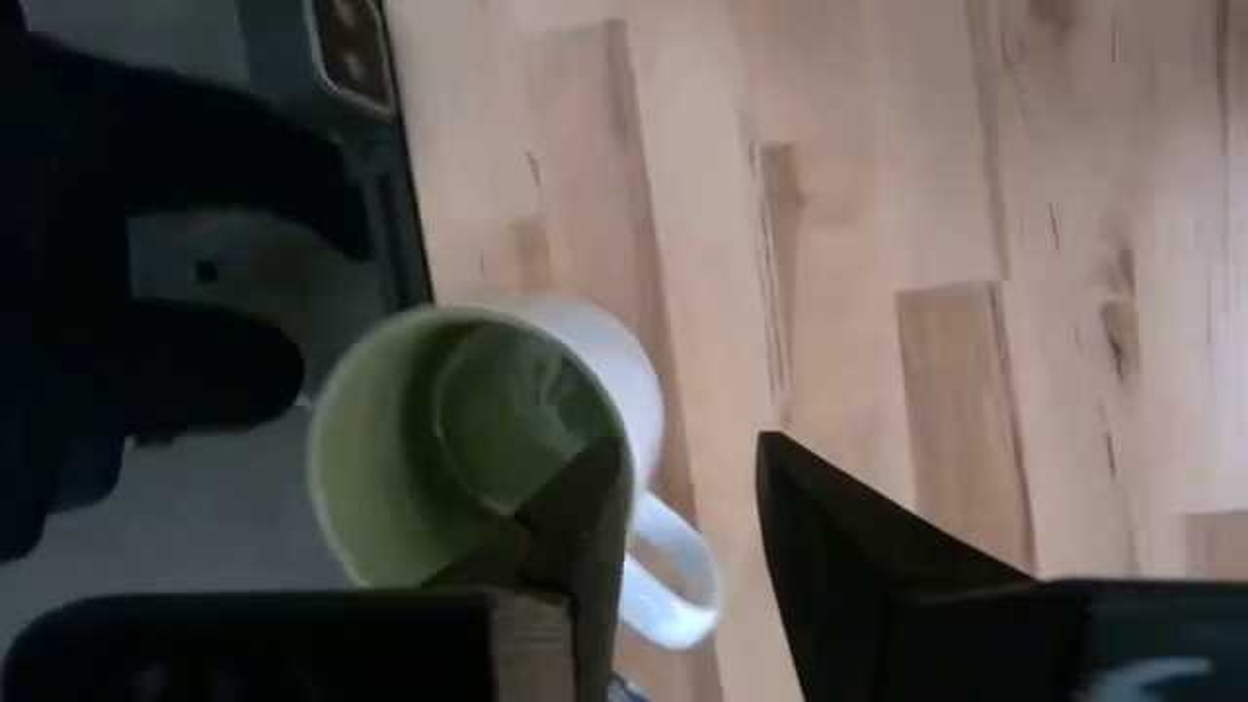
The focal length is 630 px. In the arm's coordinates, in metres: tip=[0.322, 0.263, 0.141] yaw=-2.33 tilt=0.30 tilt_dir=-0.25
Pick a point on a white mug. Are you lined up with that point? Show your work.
White mug: pixel (474, 387)
Where the gripper would land: (718, 363)
Offset right in the image ≈ -0.099 m
Offset up in the image ≈ -0.012 m
Image right, in the arm's axes = (cos(yaw), sin(yaw)) = (cos(-2.33), sin(-2.33)) = (-0.688, -0.725)
Image up, in the arm's axes = (-sin(yaw), cos(yaw)) = (0.725, -0.688)
Move = offset right × image right + offset up × image up = -0.099 × (-0.688, -0.725) + (-0.012) × (0.725, -0.688) = (0.059, 0.080) m
New position = tip + move = (0.322, 0.263) + (0.059, 0.080) = (0.381, 0.343) m
Distance to move = √(0.059² + 0.080²) = 0.099 m
Lined up (within 0.02 m)? 0.099 ≥ 0.02, so no
